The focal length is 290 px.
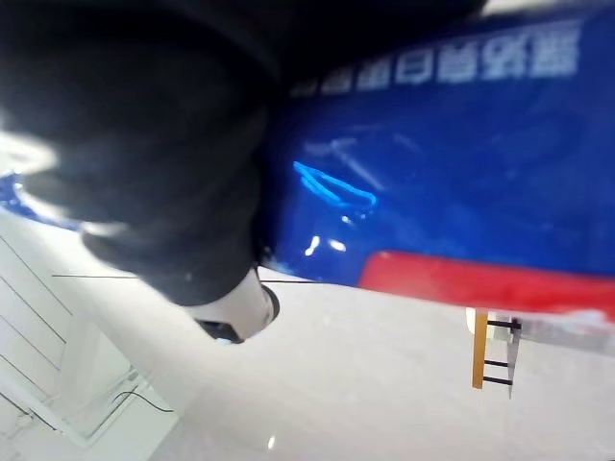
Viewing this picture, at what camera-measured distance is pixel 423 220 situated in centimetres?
6.1

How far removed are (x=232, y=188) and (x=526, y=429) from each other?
0.824m

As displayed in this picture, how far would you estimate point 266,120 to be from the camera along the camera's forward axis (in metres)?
0.062

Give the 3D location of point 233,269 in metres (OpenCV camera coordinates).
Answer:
(-0.017, 0.007, 0.073)

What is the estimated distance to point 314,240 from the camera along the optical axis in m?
0.075

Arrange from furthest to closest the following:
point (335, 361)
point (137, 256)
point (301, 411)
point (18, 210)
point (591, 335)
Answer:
point (301, 411) → point (335, 361) → point (591, 335) → point (18, 210) → point (137, 256)

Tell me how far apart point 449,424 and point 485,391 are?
0.164 m

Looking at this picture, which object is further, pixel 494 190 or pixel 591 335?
pixel 591 335

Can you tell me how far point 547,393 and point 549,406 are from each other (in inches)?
1.58

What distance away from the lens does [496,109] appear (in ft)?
0.160

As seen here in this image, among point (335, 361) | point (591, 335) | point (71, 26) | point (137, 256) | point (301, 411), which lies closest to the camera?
point (71, 26)

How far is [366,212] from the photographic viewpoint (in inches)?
2.59

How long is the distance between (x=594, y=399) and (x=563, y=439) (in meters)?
0.151

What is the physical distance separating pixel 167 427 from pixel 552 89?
1941 mm

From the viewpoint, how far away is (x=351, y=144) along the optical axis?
6.1 centimetres

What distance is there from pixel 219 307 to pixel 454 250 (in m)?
0.061

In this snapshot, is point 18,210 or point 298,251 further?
point 18,210

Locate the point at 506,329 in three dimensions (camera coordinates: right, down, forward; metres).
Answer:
(0.270, 0.116, 0.379)

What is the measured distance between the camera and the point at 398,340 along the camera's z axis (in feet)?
1.957

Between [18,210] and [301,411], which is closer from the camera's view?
[18,210]

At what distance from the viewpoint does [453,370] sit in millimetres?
581

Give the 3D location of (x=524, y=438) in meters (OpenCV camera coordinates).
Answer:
(0.475, 0.420, 0.606)

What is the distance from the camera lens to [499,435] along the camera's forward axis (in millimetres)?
630
